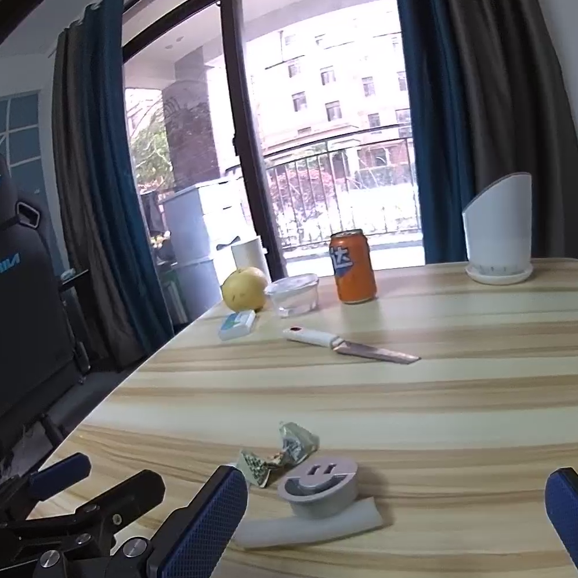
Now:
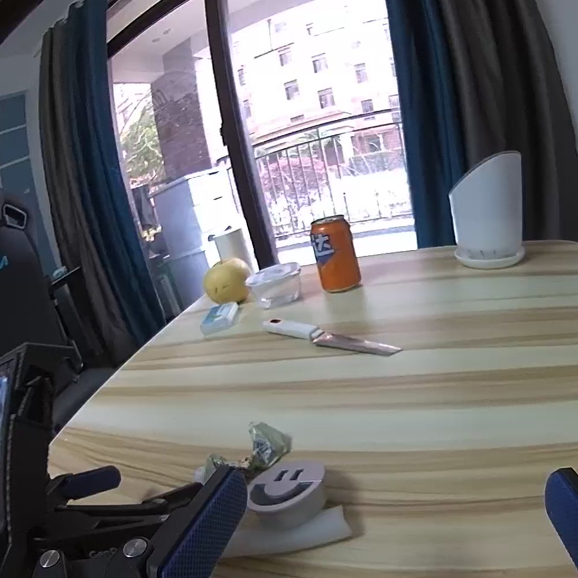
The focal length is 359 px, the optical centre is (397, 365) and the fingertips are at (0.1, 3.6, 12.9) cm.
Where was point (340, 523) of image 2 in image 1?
[373, 513]
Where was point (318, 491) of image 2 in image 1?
[351, 484]
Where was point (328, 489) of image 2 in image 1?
[358, 483]
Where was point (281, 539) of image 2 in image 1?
[316, 528]
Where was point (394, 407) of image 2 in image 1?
[413, 410]
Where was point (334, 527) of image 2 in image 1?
[367, 517]
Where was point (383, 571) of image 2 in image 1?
[406, 556]
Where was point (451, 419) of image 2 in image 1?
[465, 422]
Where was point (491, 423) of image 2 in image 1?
[503, 425]
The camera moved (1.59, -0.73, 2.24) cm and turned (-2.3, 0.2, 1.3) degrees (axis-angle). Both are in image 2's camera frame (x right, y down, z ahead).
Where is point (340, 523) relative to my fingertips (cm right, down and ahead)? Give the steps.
In image 1: (373, 513)
Lens distortion: too large to triangulate
Estimated depth: about 18.8 cm
Right of the camera: about -3.2 cm
Down from the camera: about 9.0 cm
Offset = (right, down, depth) - fingertips = (-3.2, 9.0, 18.8) - (0.1, 3.6, 12.9) = (-3.3, 5.4, 5.9) cm
Between the fingers? no
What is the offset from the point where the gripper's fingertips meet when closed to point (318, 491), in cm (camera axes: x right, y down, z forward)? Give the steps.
In image 1: (351, 484)
Lens distortion: too large to triangulate
Estimated depth: about 19.5 cm
Right of the camera: about -4.6 cm
Down from the camera: about 7.3 cm
Offset = (right, down, depth) - fingertips = (-4.6, 7.3, 19.5) - (0.1, 3.6, 12.9) = (-4.7, 3.7, 6.6) cm
Between the fingers? no
